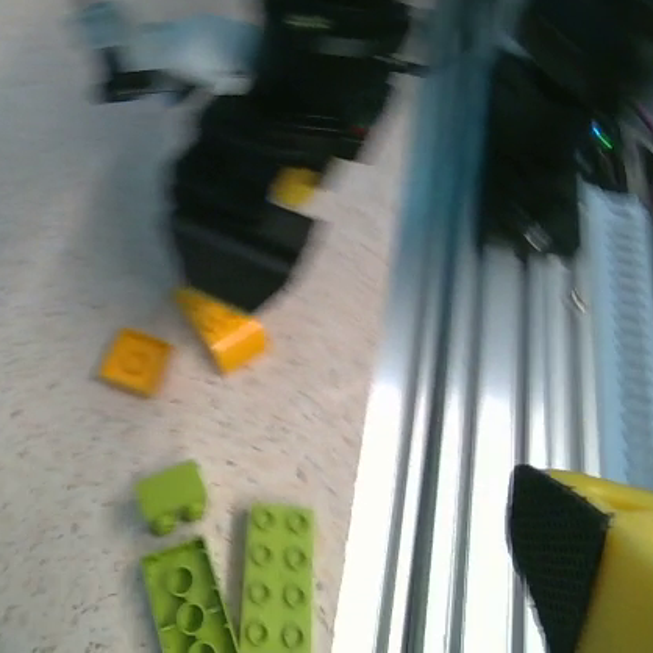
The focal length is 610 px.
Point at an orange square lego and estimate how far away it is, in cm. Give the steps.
Location: (136, 360)
Endpoints: (108, 353), (164, 371)
Span in the image = √((164 − 108)² + (371 − 353)²) = 59 px
Actual span ≈ 3.4 cm
Depth = focal length × actual span ÷ span in the image = 610 × 3.4 ÷ 59 = 35.2 cm
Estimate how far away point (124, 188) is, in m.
0.416
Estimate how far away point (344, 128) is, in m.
0.243
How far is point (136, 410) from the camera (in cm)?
33.6
